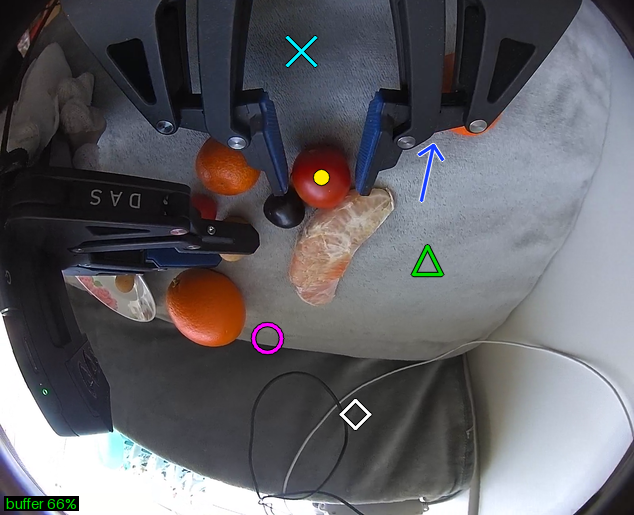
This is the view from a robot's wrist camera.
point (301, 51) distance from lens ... 3.4 inches.
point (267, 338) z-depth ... 10.3 inches.
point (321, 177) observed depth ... 4.2 inches.
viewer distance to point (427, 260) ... 6.5 inches.
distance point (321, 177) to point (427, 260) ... 4.1 inches.
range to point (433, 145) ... 4.4 inches.
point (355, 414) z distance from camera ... 9.2 inches.
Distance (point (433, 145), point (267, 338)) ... 9.8 inches.
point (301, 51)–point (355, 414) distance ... 12.7 inches.
